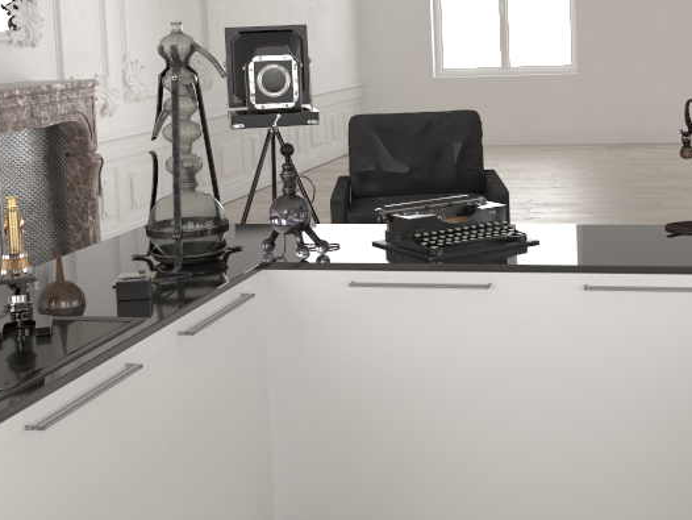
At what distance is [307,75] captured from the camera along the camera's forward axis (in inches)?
282

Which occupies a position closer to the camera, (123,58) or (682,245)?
(682,245)

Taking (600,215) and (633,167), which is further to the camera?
(633,167)

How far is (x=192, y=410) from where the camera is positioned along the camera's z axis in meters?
2.79

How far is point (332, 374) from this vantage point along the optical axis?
3.18 m

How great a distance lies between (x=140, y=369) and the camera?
245 cm

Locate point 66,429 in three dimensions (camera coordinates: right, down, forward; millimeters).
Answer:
(-517, 310, 2265)

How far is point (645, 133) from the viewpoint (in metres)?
13.2

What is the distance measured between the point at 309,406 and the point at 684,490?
996 millimetres

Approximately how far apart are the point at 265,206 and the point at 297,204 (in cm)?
684

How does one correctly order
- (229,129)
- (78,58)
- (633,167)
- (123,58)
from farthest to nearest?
(633,167) > (229,129) > (123,58) > (78,58)

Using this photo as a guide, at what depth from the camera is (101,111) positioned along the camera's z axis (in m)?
8.18

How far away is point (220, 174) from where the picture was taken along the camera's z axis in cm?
1013

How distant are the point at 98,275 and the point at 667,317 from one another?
1466 millimetres

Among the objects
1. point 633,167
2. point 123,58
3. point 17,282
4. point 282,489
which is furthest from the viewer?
point 633,167

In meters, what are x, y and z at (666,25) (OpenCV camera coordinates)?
(3.66, -2.66, 12.91)

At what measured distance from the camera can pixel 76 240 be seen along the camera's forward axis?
727 centimetres

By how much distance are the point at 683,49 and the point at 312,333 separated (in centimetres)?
1081

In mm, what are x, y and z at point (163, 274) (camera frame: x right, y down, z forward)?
(-471, 33, 3091)

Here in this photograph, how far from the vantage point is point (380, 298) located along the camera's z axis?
3099 millimetres

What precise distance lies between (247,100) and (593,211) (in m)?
3.34

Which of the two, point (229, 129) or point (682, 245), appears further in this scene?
point (229, 129)

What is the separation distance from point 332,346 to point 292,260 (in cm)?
25
